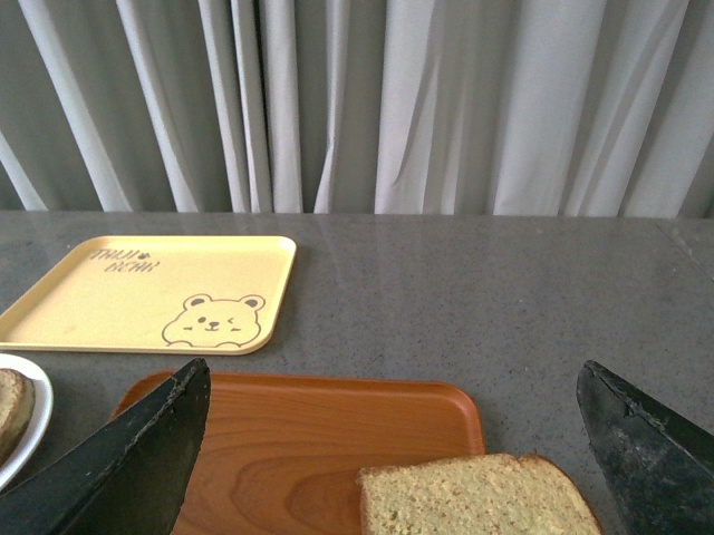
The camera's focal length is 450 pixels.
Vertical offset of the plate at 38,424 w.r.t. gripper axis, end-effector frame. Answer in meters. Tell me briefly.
Around 0.202 meters down, I think.
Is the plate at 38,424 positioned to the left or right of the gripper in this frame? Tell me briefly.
Hmm, left.
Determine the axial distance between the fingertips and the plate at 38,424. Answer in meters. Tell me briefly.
Estimated 0.159 meters.
